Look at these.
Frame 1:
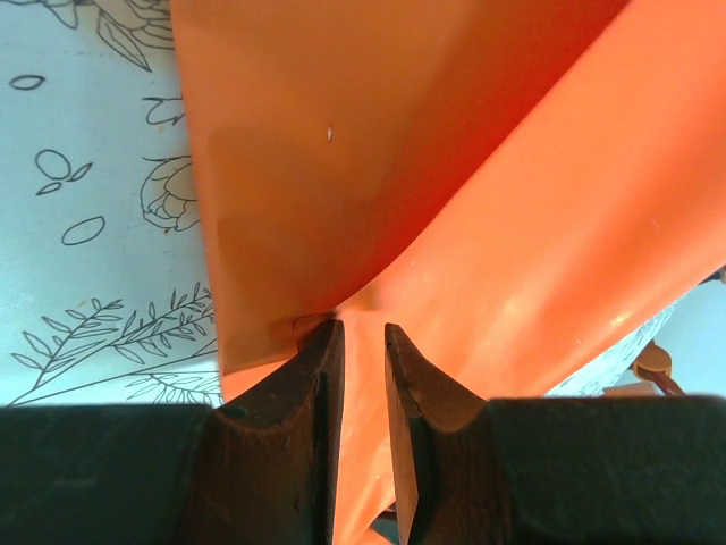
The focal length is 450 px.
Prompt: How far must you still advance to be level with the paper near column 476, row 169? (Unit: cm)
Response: 3.0

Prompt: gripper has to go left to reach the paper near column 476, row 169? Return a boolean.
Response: false

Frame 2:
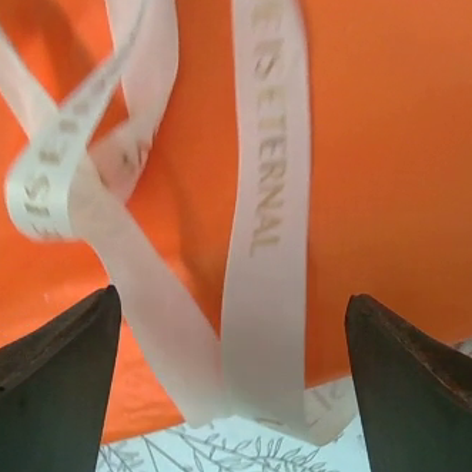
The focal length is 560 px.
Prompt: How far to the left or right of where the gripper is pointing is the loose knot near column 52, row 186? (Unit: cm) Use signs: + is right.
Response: -5.0

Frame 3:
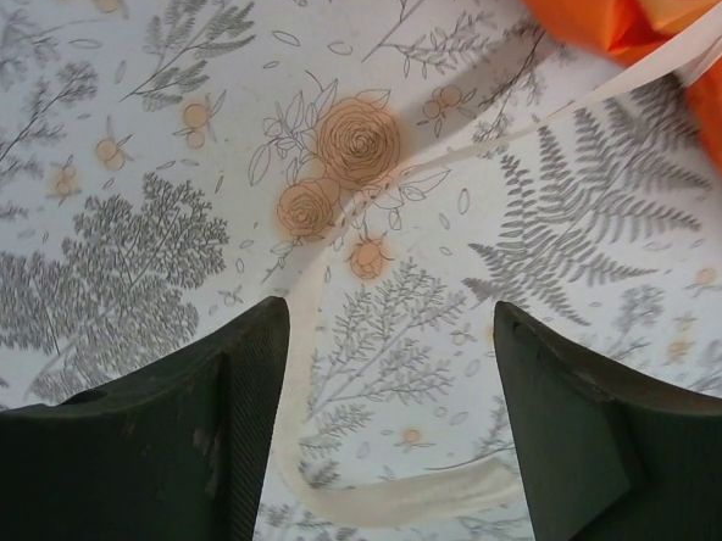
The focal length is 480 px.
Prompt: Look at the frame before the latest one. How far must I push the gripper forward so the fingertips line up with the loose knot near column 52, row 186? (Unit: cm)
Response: 2.8

